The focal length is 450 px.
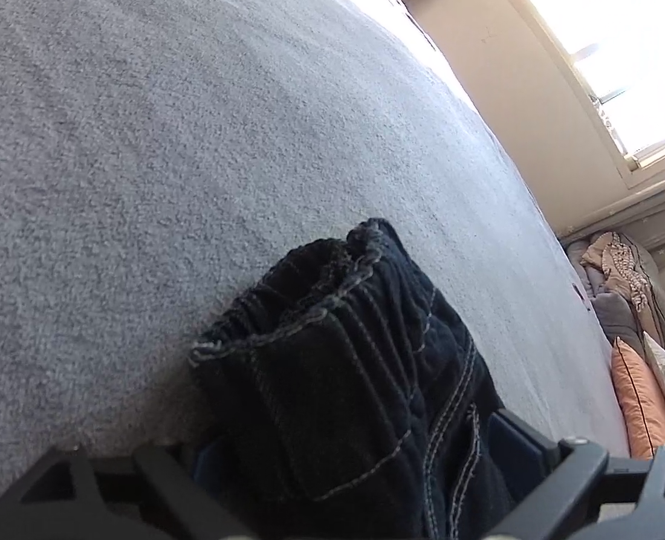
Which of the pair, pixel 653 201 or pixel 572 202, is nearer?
pixel 653 201

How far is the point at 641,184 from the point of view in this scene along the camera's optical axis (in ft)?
6.502

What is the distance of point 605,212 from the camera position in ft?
6.616

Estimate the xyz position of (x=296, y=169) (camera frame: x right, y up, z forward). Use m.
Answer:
(-0.022, 0.060, 0.266)

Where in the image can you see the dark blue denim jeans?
[349, 397]

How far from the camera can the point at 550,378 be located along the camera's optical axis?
1.632 feet

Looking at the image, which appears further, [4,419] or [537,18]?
[537,18]

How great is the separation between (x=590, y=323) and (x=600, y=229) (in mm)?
1186

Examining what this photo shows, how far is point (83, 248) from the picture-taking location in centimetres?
13.3

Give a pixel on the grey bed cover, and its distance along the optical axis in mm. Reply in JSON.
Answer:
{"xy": [132, 137], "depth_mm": 173}

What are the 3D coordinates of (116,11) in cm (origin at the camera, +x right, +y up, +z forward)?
(-12.3, 14.7, 20.4)

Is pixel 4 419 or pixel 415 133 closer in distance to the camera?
pixel 4 419

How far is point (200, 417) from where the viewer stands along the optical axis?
0.137 meters

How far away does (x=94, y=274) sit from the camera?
132 millimetres

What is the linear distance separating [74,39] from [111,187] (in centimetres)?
9.0

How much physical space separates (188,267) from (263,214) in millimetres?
63

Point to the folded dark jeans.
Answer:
(349, 367)

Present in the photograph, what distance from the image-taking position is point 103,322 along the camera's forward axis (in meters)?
0.127

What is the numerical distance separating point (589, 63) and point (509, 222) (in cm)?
195.4

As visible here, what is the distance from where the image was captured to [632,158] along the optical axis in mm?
2020
